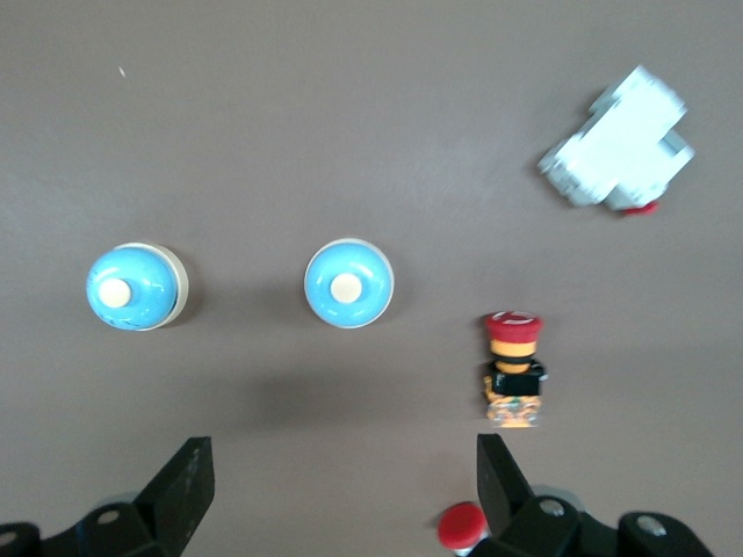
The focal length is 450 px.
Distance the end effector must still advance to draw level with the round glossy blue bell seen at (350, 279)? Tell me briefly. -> 13.3 cm more.
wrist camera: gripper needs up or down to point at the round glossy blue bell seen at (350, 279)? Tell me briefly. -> Move the hand up.
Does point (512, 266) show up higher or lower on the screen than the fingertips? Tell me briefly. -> Point (512, 266) is higher in the frame.
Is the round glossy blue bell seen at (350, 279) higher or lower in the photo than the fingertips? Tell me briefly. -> In the photo, the round glossy blue bell seen at (350, 279) appears higher than the fingertips.
